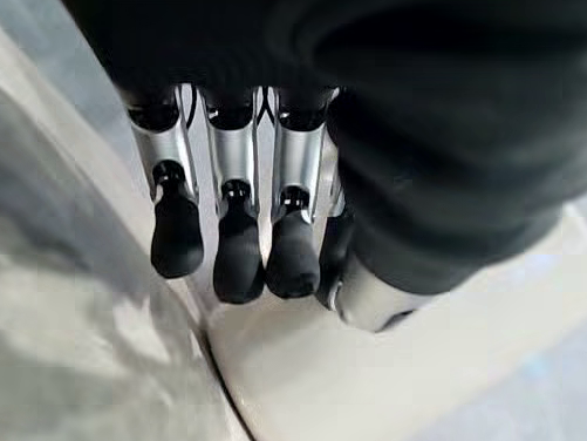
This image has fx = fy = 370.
Query: Checking: how far is the surface at (376, 146) from my camera right now, in centimeters?
Result: Approximately 6.6 centimeters
Query: What's the z-distance of the surface at (244, 136) from the camera, in centimeters?
Result: Approximately 13.4 centimeters
Query: Under 14 centimeters from the camera, the surface at (79, 374)?
Result: Yes
Query: How far away from the viewer does the surface at (282, 113) sit, in centimeters?
Result: Approximately 12.1 centimeters
Query: What distance is the surface at (307, 321) from the camera at, in centimeters?
Result: Approximately 16.8 centimeters
Query: Is the surface at (118, 80) at a shallower depth than the surface at (38, 157)?
Result: Yes
Query: How far do you reckon the surface at (38, 157) is from the surface at (282, 113), in centimeters?
Result: Approximately 7.7 centimeters
